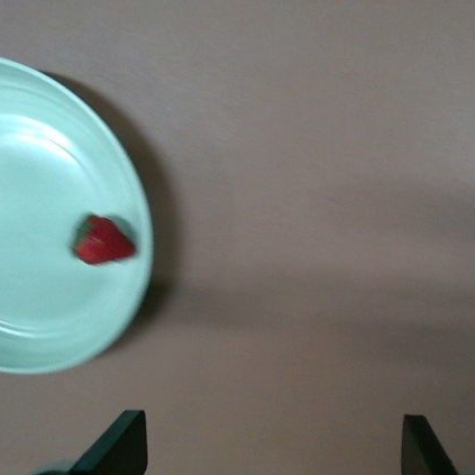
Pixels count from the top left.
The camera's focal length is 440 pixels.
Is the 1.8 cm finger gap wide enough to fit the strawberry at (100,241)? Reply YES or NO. NO
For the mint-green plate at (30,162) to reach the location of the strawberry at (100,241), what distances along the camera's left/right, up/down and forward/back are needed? right 5.1 cm, down 5.2 cm, back 1.2 cm
